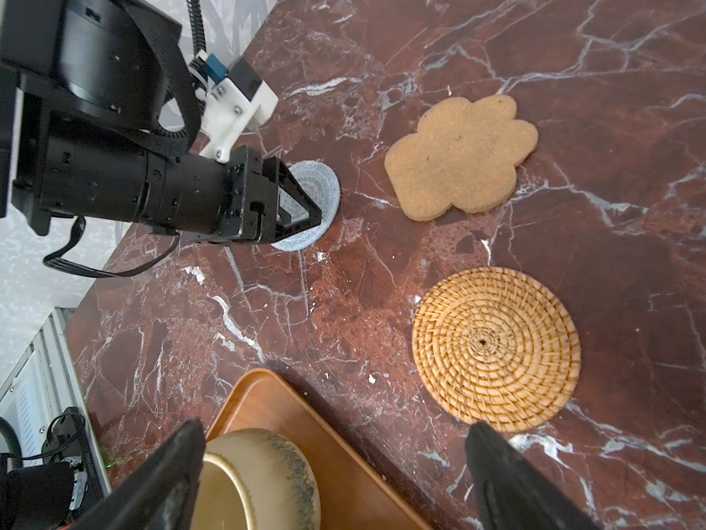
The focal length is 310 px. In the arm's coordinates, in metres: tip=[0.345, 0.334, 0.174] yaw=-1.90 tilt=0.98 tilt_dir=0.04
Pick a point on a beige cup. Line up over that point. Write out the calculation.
Beige cup: at (258, 489)
Going straight down, the gripper lands at: (432, 418)
Offset right in the image ≈ -0.090 m
Offset up in the image ≈ -0.035 m
Image right, in the arm's axes = (cos(yaw), sin(yaw)) = (cos(-1.90), sin(-1.90)) = (-0.323, -0.946)
Image up, in the arm's axes = (-sin(yaw), cos(yaw)) = (0.946, -0.323)
Move = offset right × image right + offset up × image up = -0.090 × (-0.323, -0.946) + (-0.035) × (0.946, -0.323) = (-0.004, 0.096) m
New position = tip + move = (0.345, 0.334) + (-0.004, 0.096) = (0.341, 0.430) m
Length of the move = √((-0.004)² + 0.096²) = 0.096 m
Lined up to begin with (within 0.02 m)? 0.096 ≥ 0.02, so no
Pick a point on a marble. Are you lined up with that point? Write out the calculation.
Marble: at (637, 218)
Going straight down, the gripper lands at: (432, 418)
Offset right in the image ≈ 0.150 m
Offset up in the image ≈ 0.114 m
Image right, in the arm's axes = (cos(yaw), sin(yaw)) = (cos(-1.90), sin(-1.90)) = (-0.323, -0.946)
Image up, in the arm's axes = (-sin(yaw), cos(yaw)) = (0.946, -0.323)
Move = offset right × image right + offset up × image up = 0.150 × (-0.323, -0.946) + 0.114 × (0.946, -0.323) = (0.059, -0.179) m
New position = tip + move = (0.345, 0.334) + (0.059, -0.179) = (0.404, 0.155) m
Length of the move = √(0.059² + (-0.179)²) = 0.188 m
Lined up (within 0.02 m)? 0.188 ≥ 0.02, so no
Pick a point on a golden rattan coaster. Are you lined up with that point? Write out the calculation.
Golden rattan coaster: at (494, 335)
Going straight down, the gripper lands at: (432, 418)
Offset right in the image ≈ 0.051 m
Offset up in the image ≈ 0.050 m
Image right, in the arm's axes = (cos(yaw), sin(yaw)) = (cos(-1.90), sin(-1.90)) = (-0.323, -0.946)
Image up, in the arm's axes = (-sin(yaw), cos(yaw)) = (0.946, -0.323)
Move = offset right × image right + offset up × image up = 0.051 × (-0.323, -0.946) + 0.050 × (0.946, -0.323) = (0.031, -0.064) m
New position = tip + move = (0.345, 0.334) + (0.031, -0.064) = (0.376, 0.270) m
Length of the move = √(0.031² + (-0.064)²) = 0.071 m
Lined up (within 0.02 m)? 0.071 ≥ 0.02, so no
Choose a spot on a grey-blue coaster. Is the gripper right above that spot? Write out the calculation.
Grey-blue coaster: at (316, 176)
Going straight down, the gripper lands at: (432, 418)
Offset right in the image ≈ -0.095 m
Offset up in the image ≈ 0.230 m
Image right, in the arm's axes = (cos(yaw), sin(yaw)) = (cos(-1.90), sin(-1.90)) = (-0.323, -0.946)
Image up, in the arm's axes = (-sin(yaw), cos(yaw)) = (0.946, -0.323)
Move = offset right × image right + offset up × image up = -0.095 × (-0.323, -0.946) + 0.230 × (0.946, -0.323) = (0.248, 0.016) m
New position = tip + move = (0.345, 0.334) + (0.248, 0.016) = (0.593, 0.350) m
Length of the move = √(0.248² + 0.016²) = 0.249 m
Lined up (within 0.02 m)? 0.249 ≥ 0.02, so no
